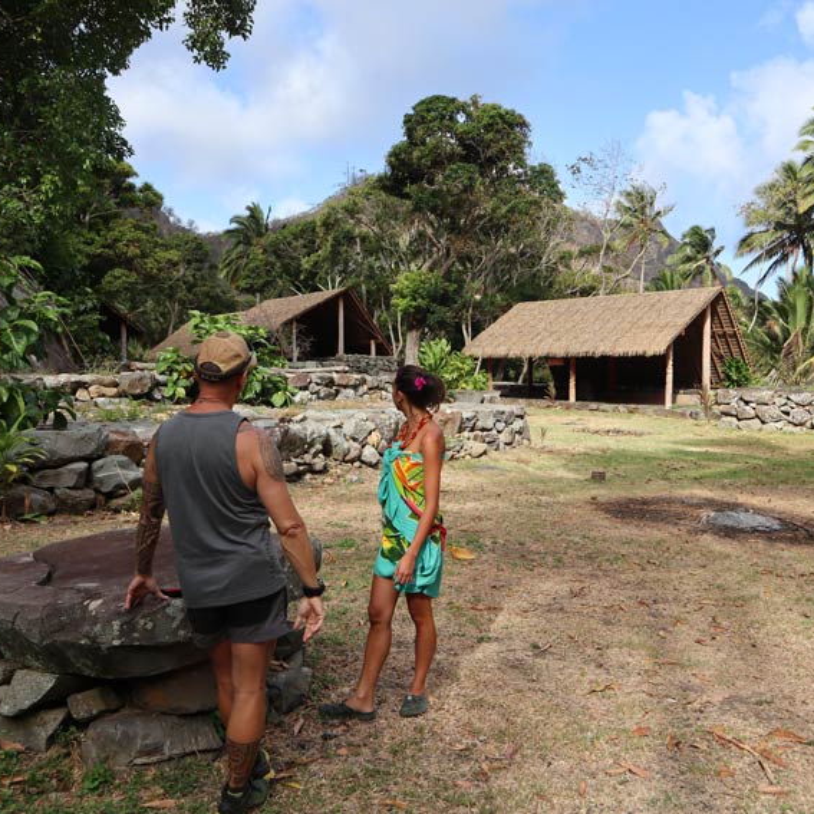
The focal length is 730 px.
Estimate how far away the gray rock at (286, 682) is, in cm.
328.7
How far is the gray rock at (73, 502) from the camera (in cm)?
678.1
